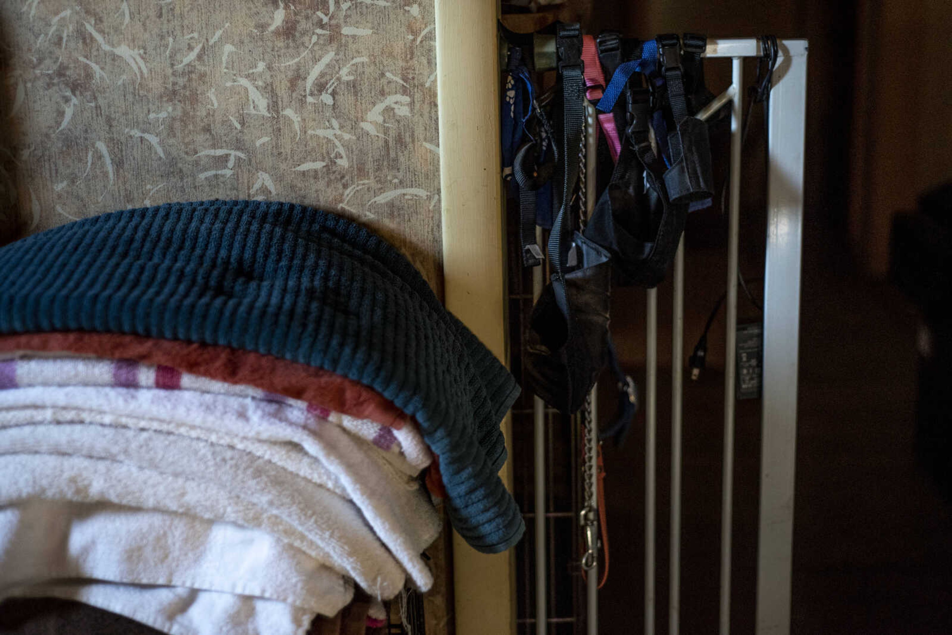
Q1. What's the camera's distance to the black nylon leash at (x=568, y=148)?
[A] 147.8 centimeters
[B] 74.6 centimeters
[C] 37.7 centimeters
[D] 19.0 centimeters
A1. [B]

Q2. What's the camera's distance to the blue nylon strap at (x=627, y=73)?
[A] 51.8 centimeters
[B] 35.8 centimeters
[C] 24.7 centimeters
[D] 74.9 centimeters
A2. [D]

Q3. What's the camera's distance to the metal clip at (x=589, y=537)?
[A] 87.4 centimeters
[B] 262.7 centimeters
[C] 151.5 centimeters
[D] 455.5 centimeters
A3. [A]

